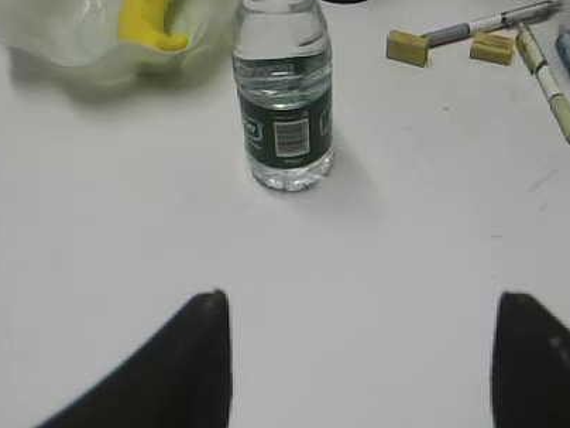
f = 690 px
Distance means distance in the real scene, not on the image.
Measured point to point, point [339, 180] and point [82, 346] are 0.184 metres apart.
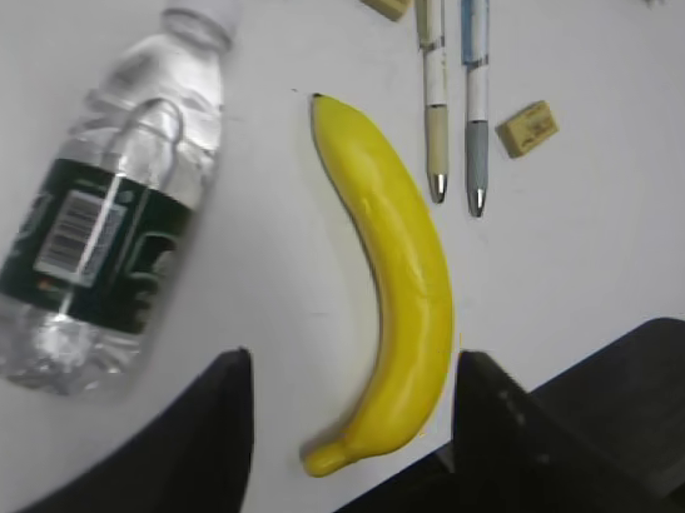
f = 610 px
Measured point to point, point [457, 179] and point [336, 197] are 0.075 metres apart.
